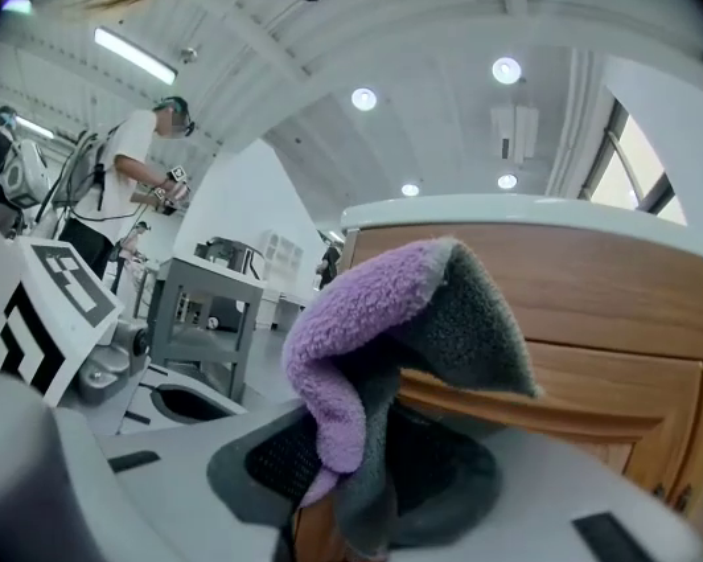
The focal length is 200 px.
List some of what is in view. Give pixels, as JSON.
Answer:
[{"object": "cloth", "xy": [385, 343]}]

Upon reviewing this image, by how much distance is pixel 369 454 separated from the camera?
7.0 cm

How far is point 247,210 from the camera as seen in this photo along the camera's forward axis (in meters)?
3.316

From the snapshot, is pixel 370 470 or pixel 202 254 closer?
pixel 370 470

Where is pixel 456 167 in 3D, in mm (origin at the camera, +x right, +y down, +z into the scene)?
(2663, -2989, 4479)

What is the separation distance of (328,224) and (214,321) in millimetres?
5274

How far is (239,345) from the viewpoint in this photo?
2.537 feet

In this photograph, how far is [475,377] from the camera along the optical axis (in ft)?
0.221

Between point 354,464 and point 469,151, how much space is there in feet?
18.831

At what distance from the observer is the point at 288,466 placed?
57mm

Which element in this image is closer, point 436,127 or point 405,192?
point 436,127

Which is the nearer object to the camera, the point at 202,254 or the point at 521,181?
the point at 202,254

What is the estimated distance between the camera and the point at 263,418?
0.063 metres

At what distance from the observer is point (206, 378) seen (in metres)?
0.981

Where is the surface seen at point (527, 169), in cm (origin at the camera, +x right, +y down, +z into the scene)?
(423.9, -283.2, 360.1)

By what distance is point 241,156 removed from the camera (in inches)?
117.99

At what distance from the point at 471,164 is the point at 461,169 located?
0.283 metres

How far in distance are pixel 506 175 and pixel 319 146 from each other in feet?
16.324
